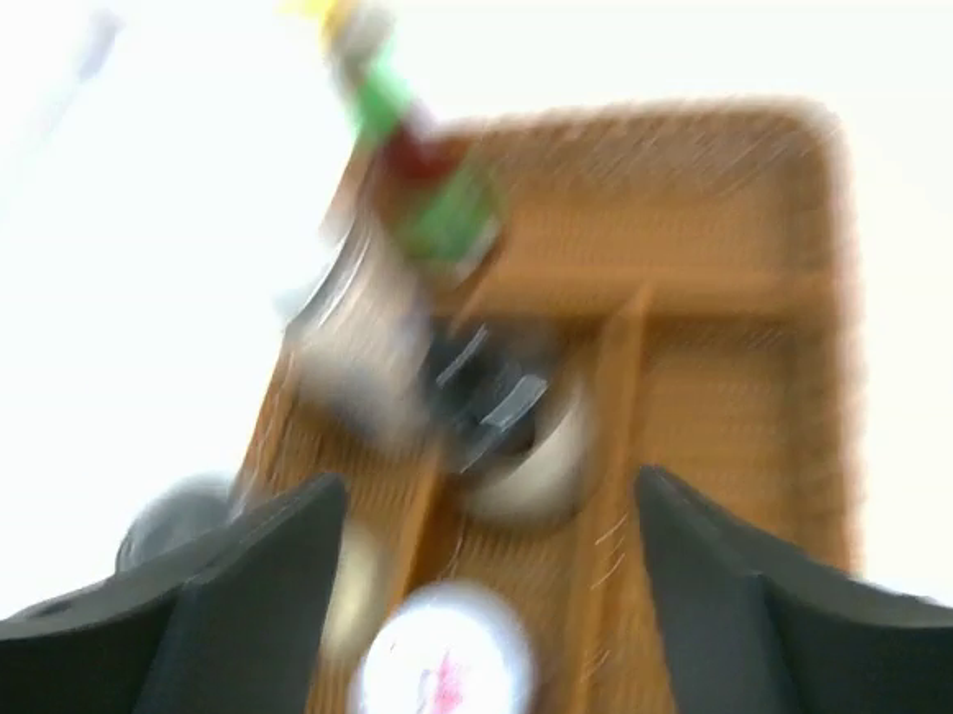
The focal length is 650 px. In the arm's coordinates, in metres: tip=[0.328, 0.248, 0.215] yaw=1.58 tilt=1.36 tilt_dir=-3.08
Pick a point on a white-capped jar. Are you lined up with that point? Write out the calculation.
White-capped jar: at (443, 681)
Going straight down, the gripper lands at: (590, 589)
Offset right in the picture ≈ -0.045 m
Offset up in the picture ≈ -0.036 m
Picture right, in the arm's axes = (cos(yaw), sin(yaw)) = (cos(1.58), sin(1.58)) = (-0.009, 1.000)
Picture up, in the arm's axes = (-sin(yaw), cos(yaw)) = (-1.000, -0.009)
Move = offset right × picture right + offset up × picture up = -0.045 × (-0.009, 1.000) + (-0.036) × (-1.000, -0.009) = (0.036, -0.045) m
Target = tip + move = (0.328, 0.248) + (0.036, -0.045) = (0.364, 0.203) m
Distance to move = √(0.036² + (-0.045)²) = 0.058 m
Lined up (within 0.02 m)? 0.058 ≥ 0.02, so no
